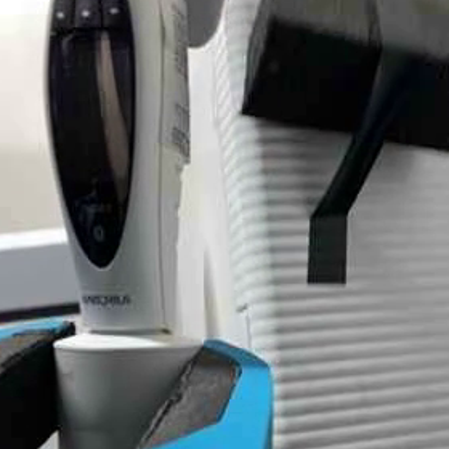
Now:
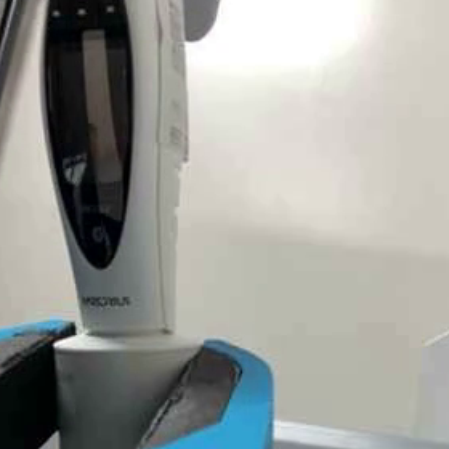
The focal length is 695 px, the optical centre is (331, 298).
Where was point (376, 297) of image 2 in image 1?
hidden
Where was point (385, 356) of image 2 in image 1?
hidden
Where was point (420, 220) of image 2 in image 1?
hidden
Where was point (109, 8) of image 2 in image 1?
moved
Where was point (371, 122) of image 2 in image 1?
hidden
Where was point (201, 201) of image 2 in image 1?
out of view
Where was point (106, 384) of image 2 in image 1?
moved
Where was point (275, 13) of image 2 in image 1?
out of view
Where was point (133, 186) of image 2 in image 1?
moved
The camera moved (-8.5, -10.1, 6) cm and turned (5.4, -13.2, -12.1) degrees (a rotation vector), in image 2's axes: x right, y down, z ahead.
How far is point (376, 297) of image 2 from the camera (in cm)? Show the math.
Match in image 1: hidden, so can't triangulate
Depth by eye ≈ 106.8 cm
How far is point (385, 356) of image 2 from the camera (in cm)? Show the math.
Match in image 1: hidden, so can't triangulate
Depth by eye ≈ 104.0 cm
